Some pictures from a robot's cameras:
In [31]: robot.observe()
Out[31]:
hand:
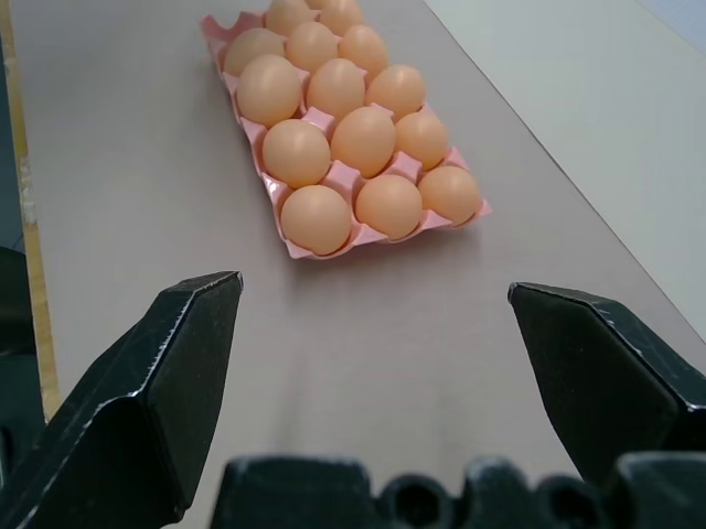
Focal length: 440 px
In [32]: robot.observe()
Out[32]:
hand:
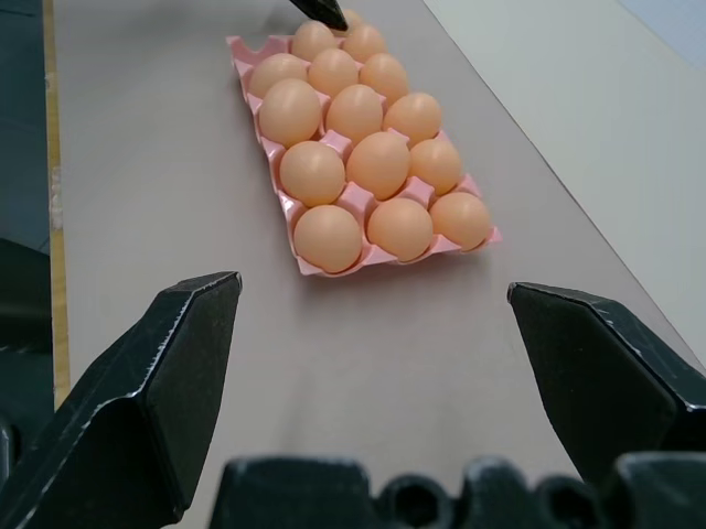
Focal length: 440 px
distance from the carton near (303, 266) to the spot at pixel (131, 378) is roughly 18 cm
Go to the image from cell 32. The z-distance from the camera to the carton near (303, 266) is 24 cm.
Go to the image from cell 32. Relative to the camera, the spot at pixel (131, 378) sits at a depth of 6 cm.
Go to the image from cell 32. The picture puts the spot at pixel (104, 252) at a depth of 25 cm.
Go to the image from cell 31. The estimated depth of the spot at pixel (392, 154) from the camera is 28 cm.
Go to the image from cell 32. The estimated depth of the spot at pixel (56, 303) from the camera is 22 cm.
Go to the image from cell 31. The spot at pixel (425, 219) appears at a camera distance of 26 cm.
